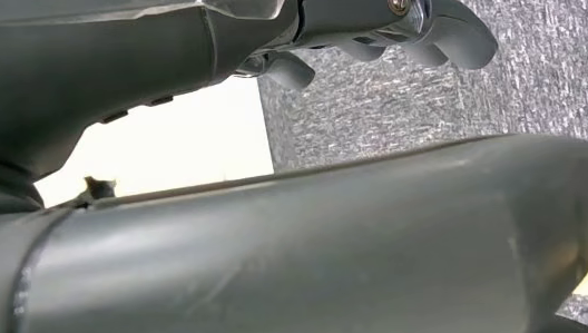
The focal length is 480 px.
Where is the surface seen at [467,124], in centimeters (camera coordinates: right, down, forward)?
(24.7, -6.0, 66.3)

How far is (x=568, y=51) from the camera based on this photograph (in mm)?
530

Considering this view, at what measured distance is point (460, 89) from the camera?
664 mm

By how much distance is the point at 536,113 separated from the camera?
22.61 inches

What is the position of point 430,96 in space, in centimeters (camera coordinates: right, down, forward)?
(20.6, -10.5, 70.9)

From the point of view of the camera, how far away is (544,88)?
22.12 inches

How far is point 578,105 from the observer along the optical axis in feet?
1.734

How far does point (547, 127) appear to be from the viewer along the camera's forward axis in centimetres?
56.5

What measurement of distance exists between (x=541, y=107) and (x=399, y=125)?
0.796 feet

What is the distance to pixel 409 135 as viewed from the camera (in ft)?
2.469

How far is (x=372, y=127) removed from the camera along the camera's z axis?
82.1 cm

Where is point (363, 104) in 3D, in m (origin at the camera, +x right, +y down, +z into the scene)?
(0.122, -0.107, 0.829)

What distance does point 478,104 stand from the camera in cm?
64.4
